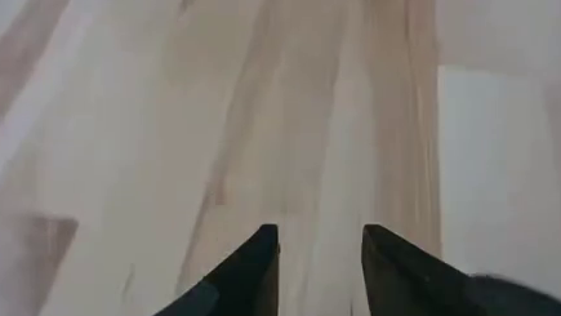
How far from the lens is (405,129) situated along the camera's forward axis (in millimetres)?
181

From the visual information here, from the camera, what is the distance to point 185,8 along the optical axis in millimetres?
237

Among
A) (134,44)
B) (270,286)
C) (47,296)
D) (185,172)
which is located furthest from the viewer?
(134,44)

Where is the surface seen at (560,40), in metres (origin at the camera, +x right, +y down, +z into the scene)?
(0.139, -0.058, 0.207)

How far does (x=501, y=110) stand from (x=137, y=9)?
0.645 feet

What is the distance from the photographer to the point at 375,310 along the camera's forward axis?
0.09m

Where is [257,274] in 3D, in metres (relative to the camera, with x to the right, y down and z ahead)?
(-0.004, 0.021, 0.076)

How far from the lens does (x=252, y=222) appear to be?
159 millimetres

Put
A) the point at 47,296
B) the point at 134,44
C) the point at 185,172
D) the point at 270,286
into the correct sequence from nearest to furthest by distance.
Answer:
the point at 270,286 → the point at 47,296 → the point at 185,172 → the point at 134,44

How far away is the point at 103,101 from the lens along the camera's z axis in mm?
199

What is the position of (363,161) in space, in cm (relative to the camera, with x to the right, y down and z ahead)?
(3.4, 0.2, 17.3)

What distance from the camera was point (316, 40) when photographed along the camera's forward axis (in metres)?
0.22

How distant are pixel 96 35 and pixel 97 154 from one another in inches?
3.21

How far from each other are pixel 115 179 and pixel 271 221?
0.07 m

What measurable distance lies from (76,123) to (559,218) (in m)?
0.20

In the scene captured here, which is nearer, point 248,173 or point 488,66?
point 248,173

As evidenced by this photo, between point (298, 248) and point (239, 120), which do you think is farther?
point (239, 120)

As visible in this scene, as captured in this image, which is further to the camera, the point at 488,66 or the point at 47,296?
the point at 488,66

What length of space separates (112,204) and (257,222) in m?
0.06

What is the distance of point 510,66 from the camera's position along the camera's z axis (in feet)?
0.65

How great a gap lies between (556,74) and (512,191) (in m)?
0.07

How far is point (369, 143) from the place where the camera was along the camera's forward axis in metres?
0.18

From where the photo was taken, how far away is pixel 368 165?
172 millimetres
